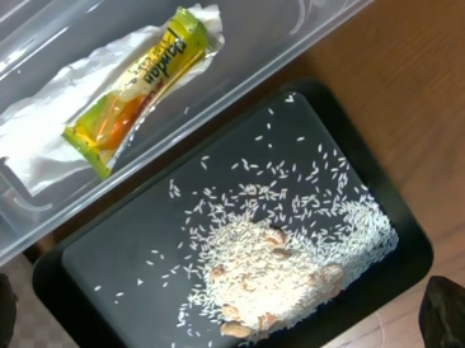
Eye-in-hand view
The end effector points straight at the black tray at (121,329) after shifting 8.1cm left and 21.3cm down.
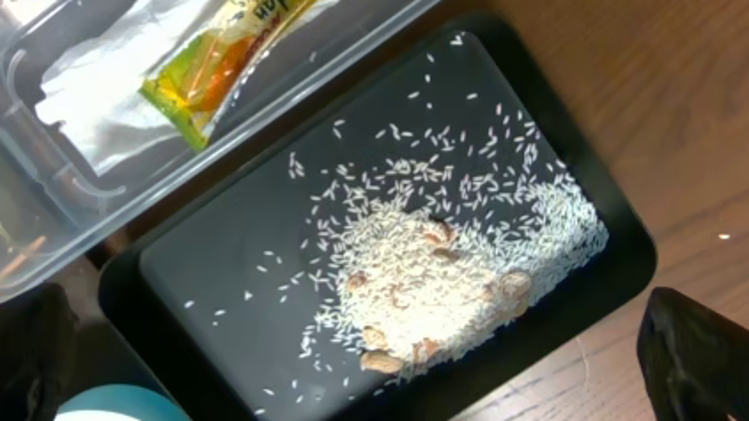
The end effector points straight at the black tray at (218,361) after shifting 8.3cm left and 21.3cm down.
